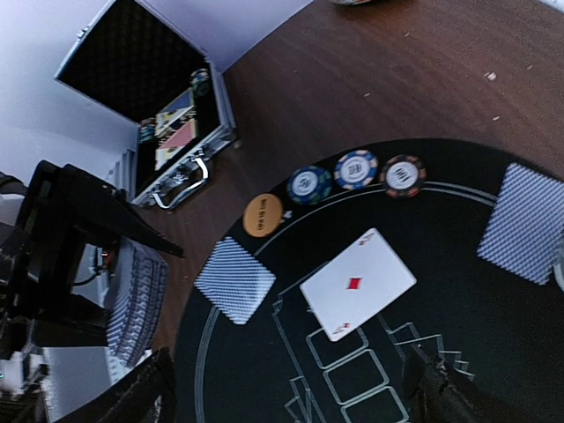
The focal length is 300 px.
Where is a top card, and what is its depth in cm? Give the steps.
Position in the image: (367, 277)
Opposite edges: (316, 317), (395, 254)
Span in the image = sqrt((395 - 316)^2 + (317 - 254)^2) = 101 px
Physical span ≈ 8.6 cm
Depth = focal length * physical span / span in the image = 300 * 8.6 / 101 = 25.5 cm
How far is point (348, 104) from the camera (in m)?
0.320
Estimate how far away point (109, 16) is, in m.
0.344
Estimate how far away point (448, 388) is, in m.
0.062
